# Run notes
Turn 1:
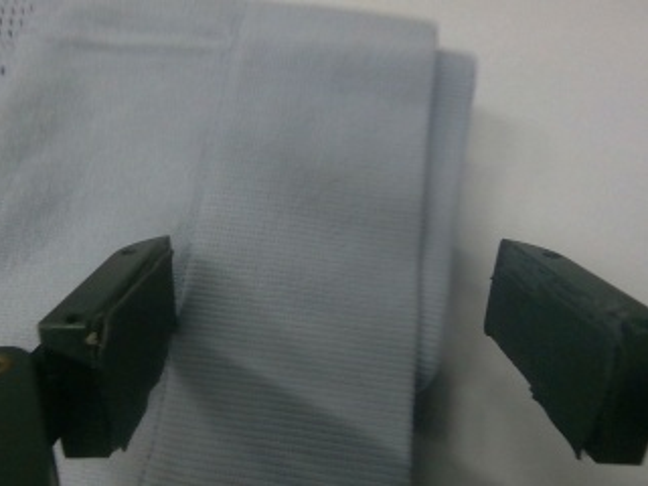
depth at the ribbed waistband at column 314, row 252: 9.4 cm
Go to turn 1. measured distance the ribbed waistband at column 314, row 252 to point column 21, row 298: 6.0 cm
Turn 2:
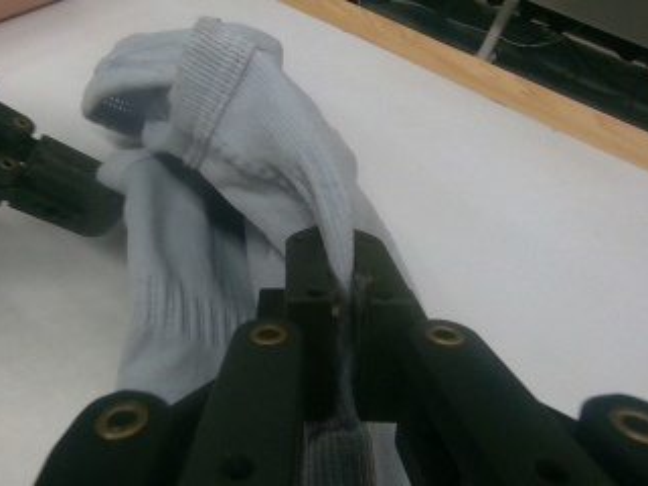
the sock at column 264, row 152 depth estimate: 14.6 cm
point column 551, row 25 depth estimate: 173.8 cm
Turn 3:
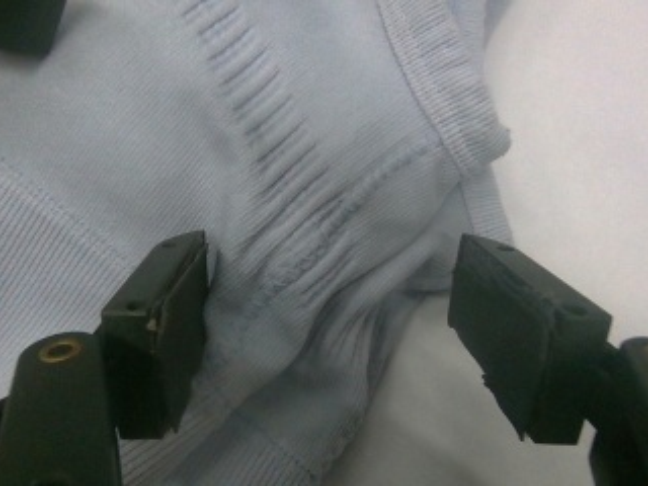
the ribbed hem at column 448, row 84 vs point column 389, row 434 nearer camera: the ribbed hem at column 448, row 84
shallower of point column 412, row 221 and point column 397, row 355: point column 412, row 221
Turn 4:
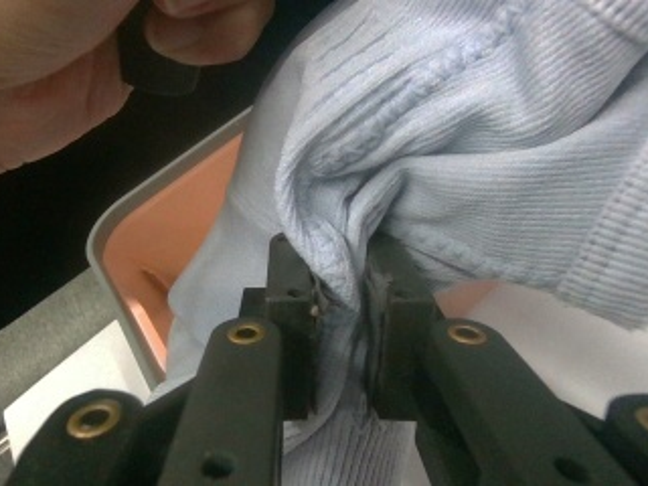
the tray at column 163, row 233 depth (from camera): 31.1 cm
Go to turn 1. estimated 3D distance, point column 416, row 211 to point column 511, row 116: 7.9 cm
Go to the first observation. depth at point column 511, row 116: 16.0 cm
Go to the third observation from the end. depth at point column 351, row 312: 9.1 cm
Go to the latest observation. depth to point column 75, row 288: 128.1 cm
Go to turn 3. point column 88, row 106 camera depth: 10.0 cm
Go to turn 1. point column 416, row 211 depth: 10.6 cm
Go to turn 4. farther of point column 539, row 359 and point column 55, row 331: point column 55, row 331
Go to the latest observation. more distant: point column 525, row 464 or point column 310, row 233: point column 310, row 233
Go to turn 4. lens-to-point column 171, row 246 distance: 32.0 cm
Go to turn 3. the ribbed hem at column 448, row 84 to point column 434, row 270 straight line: 4.5 cm
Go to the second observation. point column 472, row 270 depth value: 26.6 cm
